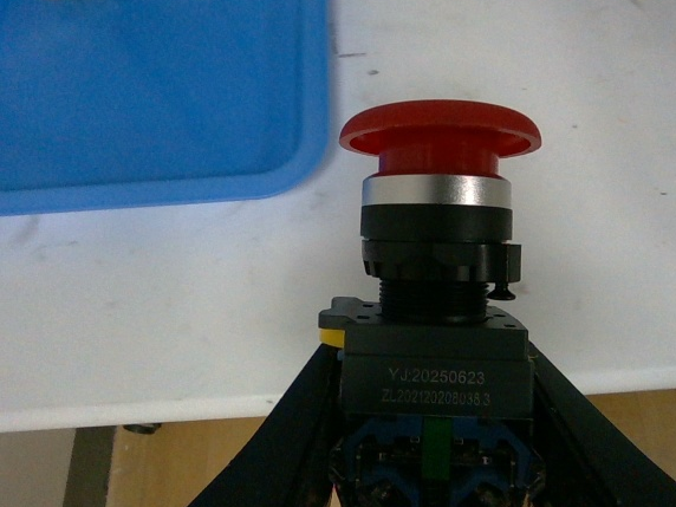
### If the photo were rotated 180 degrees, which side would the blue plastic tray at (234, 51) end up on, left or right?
right

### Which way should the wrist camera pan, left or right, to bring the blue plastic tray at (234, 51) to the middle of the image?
left

